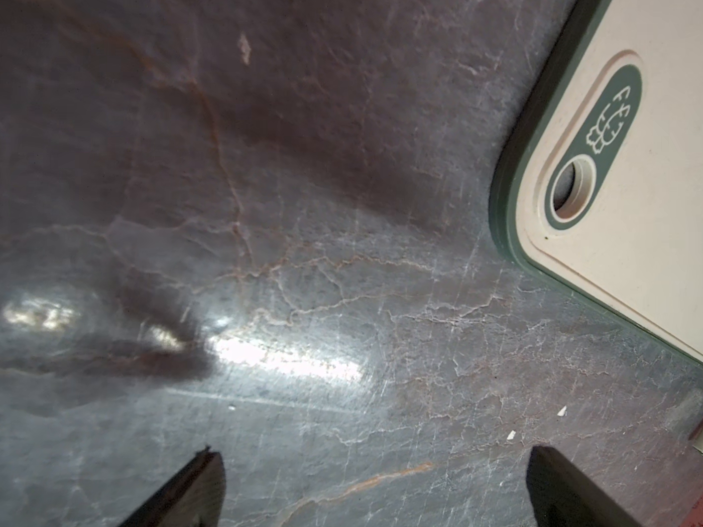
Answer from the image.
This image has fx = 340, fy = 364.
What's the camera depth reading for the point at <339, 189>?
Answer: 11.1 cm
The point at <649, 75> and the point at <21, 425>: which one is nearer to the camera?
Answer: the point at <21, 425>
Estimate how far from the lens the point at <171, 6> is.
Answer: 8.3 cm
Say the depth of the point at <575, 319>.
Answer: 19.2 cm
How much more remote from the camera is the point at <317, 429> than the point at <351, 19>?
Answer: 4.6 cm
